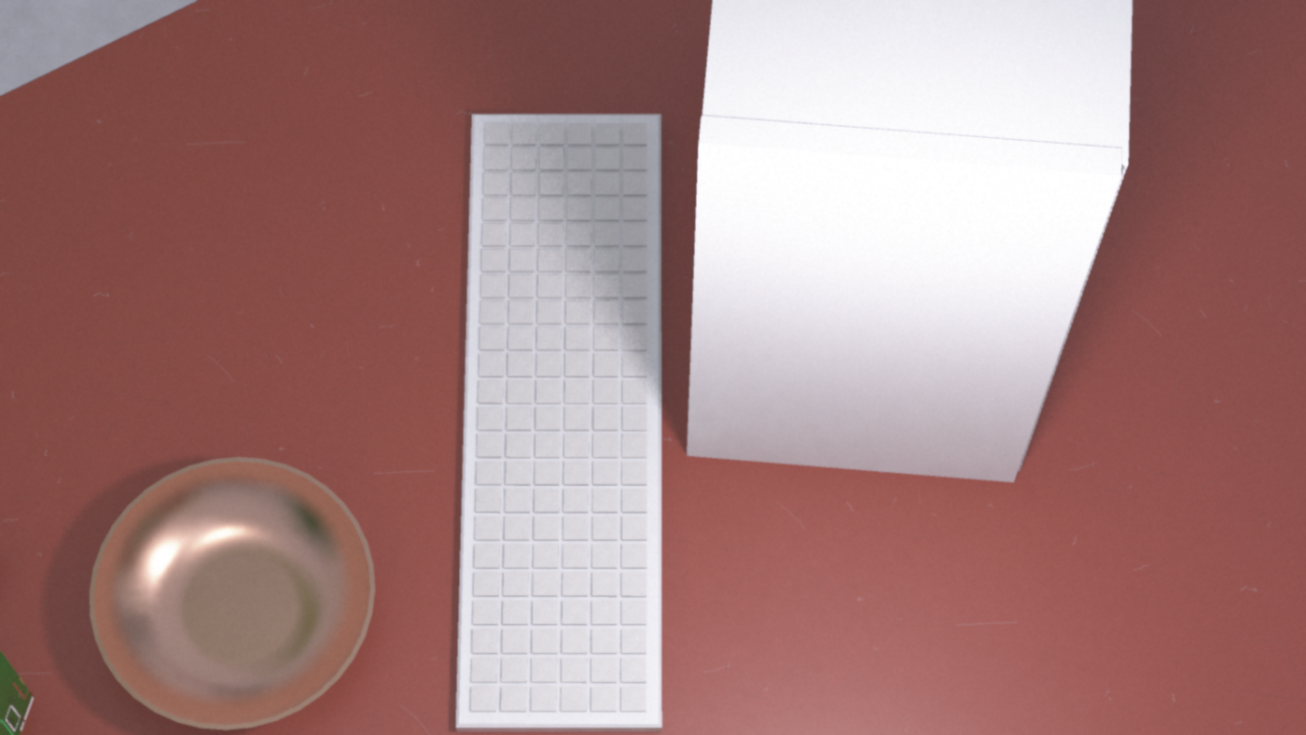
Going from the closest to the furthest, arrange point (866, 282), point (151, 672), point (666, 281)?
point (866, 282) → point (151, 672) → point (666, 281)

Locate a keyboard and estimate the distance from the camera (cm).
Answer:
[562, 426], 189.2 cm

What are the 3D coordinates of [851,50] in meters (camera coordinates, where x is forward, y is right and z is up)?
(1.494, 0.103, 0.165)

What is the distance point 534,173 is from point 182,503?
33.0cm

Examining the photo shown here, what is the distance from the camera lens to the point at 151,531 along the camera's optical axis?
185.7cm

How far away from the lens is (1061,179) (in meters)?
1.476

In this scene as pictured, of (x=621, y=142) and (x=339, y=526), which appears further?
(x=621, y=142)

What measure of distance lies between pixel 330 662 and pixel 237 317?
259 mm

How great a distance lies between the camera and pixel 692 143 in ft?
6.515

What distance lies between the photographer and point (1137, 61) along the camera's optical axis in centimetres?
201.1

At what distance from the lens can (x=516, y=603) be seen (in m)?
1.843

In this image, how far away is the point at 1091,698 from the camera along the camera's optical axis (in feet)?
6.029

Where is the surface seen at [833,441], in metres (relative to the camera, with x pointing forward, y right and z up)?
(1.852, 0.116, -0.048)

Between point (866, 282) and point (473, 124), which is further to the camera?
point (473, 124)

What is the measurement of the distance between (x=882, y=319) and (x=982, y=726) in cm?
31.6

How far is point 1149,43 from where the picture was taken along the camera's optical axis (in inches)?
79.37

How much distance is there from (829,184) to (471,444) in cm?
46.1

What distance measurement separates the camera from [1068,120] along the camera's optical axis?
147.9 cm
